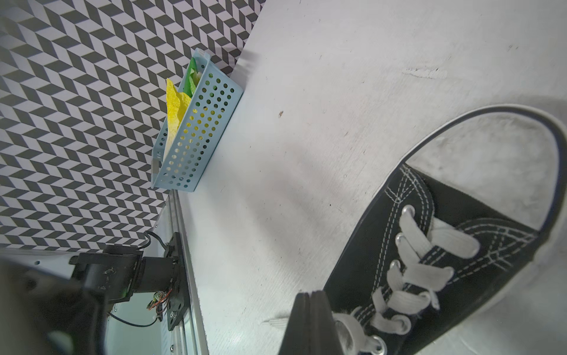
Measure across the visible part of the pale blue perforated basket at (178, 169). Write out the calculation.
Real span ≈ 26.0 cm
Edge pixels: (166, 189), (219, 70)
Span in the image = sqrt((219 - 166)^2 + (189 - 70)^2) = 130 px
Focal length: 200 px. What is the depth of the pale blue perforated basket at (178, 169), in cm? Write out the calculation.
Depth = focal length * real span / span in the image = 200 * 26.0 / 130 = 40.0 cm
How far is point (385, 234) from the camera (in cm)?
13.6
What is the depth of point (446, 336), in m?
0.12
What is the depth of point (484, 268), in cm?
10.6
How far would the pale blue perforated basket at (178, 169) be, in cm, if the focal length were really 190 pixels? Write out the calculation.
Depth = focal length * real span / span in the image = 190 * 26.0 / 130 = 38.0 cm
